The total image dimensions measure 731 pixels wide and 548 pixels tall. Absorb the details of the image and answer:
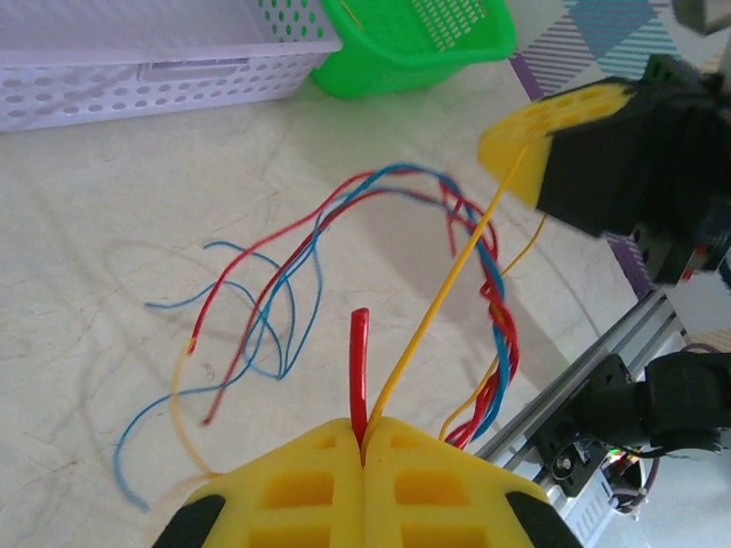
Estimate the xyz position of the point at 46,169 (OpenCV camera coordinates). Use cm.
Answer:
(-20.5, -7.0, 29.1)

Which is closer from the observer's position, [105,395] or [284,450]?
[284,450]

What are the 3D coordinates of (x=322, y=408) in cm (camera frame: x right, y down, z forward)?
(-2.7, 10.0, 33.8)

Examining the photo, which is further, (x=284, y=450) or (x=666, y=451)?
(x=666, y=451)

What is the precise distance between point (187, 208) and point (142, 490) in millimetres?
191

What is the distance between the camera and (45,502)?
0.24m

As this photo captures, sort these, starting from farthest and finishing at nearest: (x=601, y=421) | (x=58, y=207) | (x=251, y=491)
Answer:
(x=601, y=421), (x=58, y=207), (x=251, y=491)

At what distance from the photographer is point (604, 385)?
0.52 m

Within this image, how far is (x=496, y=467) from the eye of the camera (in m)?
0.07

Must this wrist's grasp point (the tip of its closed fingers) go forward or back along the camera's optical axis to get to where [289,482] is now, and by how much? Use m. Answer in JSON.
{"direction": "back", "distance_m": 0.021}

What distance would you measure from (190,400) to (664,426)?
394mm

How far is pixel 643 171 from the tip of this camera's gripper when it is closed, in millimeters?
167

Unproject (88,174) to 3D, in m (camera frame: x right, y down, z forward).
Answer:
(-0.185, -0.069, 0.304)

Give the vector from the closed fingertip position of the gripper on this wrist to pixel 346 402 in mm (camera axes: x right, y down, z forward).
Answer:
(-10, 64, 257)

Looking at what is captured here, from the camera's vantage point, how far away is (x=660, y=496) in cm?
52.2

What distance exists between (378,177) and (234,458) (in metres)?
0.29

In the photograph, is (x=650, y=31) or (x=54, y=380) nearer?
(x=54, y=380)

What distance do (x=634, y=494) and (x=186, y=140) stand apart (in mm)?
574

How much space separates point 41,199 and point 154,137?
91 mm

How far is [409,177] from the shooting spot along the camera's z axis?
472 mm

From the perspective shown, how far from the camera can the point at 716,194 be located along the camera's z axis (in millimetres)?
161

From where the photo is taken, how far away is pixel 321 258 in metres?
0.38

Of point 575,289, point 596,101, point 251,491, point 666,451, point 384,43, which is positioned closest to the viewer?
point 251,491

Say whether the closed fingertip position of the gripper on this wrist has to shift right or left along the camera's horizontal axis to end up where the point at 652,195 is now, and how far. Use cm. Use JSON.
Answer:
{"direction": "right", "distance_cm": 12.4}

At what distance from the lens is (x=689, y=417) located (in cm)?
37.7

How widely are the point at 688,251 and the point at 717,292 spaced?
1.996 feet

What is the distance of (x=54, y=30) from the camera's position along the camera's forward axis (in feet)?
1.06
